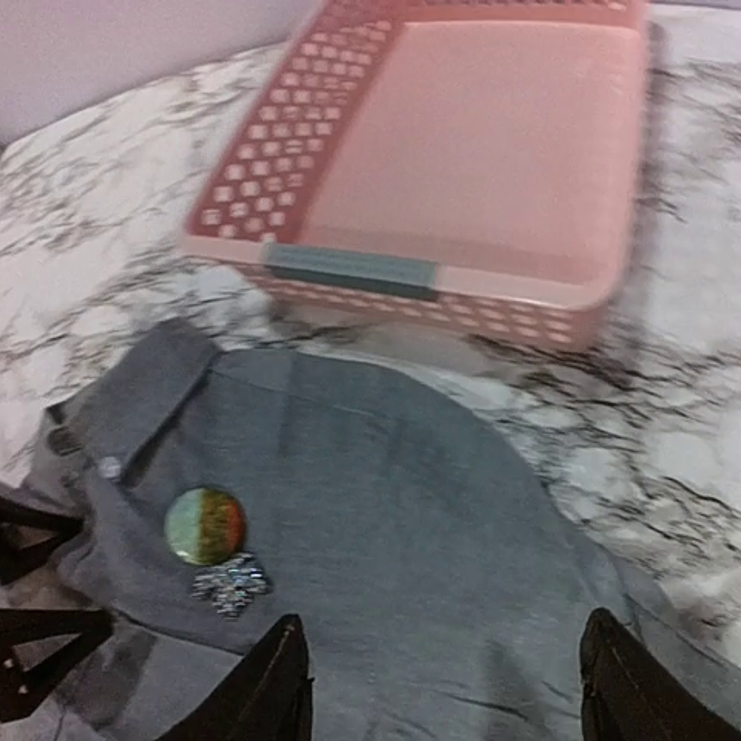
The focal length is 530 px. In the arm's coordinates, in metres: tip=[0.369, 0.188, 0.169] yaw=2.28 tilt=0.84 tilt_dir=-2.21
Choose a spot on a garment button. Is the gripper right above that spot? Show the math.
Garment button: at (204, 521)
Where the gripper would land: (520, 596)
Gap right in the picture ≈ -0.164 m
Gap up in the picture ≈ 0.036 m
Picture right, in the arm's axes = (cos(yaw), sin(yaw)) = (cos(2.28), sin(2.28)) = (-0.651, 0.759)
Picture up, in the arm's axes = (-sin(yaw), cos(yaw)) = (-0.759, -0.651)
Move = gap right · picture right + gap up · picture up = -0.164 · (-0.651, 0.759) + 0.036 · (-0.759, -0.651) = (0.079, -0.148) m
Target = tip + move = (0.369, 0.188) + (0.079, -0.148) = (0.448, 0.040) m
Distance to move = √(0.079² + (-0.148)²) = 0.168 m
Lined up (within 0.02 m)? 0.168 ≥ 0.02, so no
